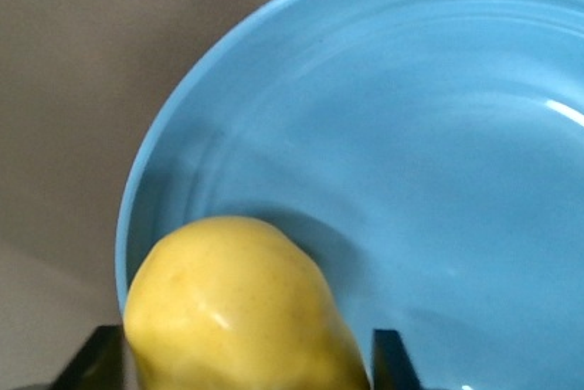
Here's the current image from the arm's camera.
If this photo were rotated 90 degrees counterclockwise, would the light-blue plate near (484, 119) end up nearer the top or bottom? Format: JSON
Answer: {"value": "top"}
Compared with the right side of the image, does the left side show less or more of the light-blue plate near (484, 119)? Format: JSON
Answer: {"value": "less"}
